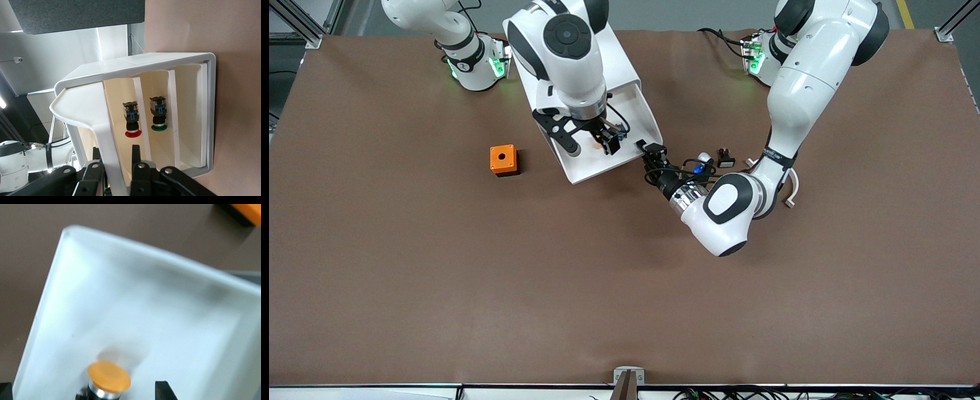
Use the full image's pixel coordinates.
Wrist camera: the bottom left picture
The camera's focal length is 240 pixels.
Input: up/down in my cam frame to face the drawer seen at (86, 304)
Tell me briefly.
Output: Move the hand up.
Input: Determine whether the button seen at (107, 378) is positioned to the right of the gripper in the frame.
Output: yes
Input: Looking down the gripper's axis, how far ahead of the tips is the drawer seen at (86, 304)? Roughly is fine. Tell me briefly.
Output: Around 2 inches forward.
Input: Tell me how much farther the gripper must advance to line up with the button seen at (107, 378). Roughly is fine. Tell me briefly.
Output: Around 1 inch to go.
